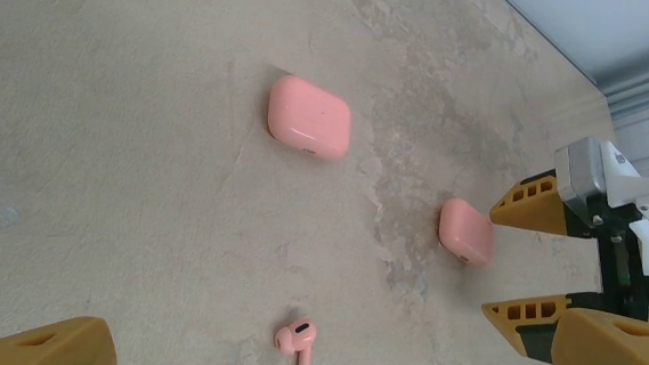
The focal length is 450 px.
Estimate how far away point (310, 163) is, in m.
0.288
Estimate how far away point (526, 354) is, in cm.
29.9
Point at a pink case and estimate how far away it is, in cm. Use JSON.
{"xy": [310, 119], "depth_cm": 27.1}
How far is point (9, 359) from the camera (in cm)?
7.5
